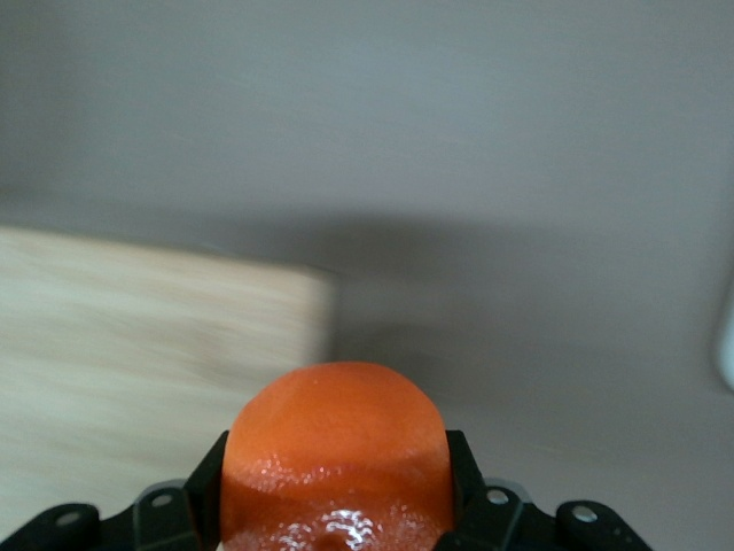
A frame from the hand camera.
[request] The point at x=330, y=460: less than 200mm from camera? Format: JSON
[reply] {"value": true}
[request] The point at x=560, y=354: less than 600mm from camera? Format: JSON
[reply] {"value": true}
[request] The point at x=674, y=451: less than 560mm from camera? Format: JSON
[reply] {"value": true}
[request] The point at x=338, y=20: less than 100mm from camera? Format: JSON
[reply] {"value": false}
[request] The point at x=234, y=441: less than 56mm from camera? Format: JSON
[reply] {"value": false}
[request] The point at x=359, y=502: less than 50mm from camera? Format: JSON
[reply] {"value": false}
